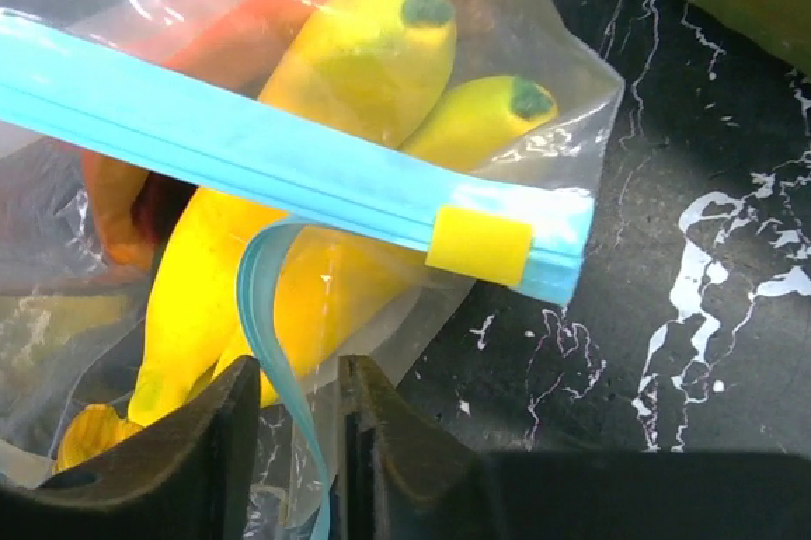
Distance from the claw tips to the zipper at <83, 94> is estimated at 8.7 centimetres.
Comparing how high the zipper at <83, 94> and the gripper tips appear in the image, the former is higher.
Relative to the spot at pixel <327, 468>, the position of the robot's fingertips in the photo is higher.
